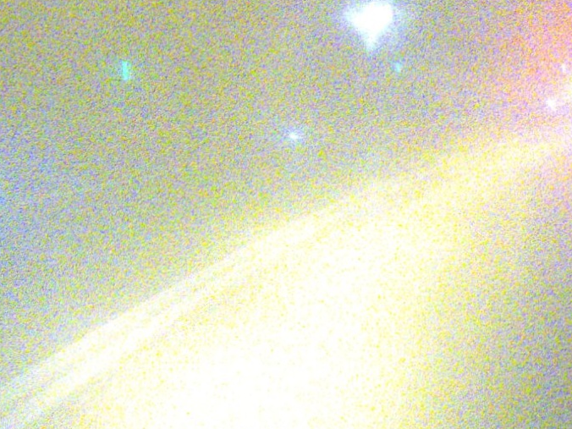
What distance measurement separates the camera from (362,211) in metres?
29.5

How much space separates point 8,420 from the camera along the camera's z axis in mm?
12403

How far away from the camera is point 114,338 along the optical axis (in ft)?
52.6

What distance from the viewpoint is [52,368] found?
14.4 m

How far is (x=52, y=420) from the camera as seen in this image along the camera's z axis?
12611 mm

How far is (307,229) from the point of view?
26.4 metres

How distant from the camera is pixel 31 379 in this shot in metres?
13.7

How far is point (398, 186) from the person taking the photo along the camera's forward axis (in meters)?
36.0
